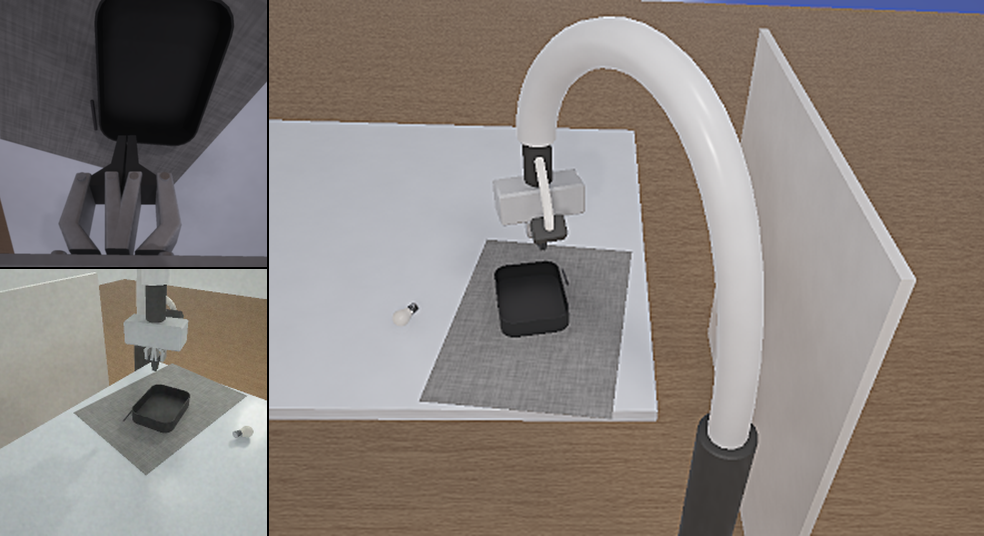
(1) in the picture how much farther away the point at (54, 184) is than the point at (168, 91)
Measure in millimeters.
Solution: ~136 mm.
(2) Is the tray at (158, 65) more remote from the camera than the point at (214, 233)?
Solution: No.
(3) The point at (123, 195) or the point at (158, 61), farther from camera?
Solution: The point at (158, 61).
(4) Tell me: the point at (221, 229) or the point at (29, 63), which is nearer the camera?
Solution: The point at (29, 63).
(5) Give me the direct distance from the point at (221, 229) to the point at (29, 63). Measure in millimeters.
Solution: ~517 mm.
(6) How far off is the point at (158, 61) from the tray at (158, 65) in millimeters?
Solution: ~5 mm.
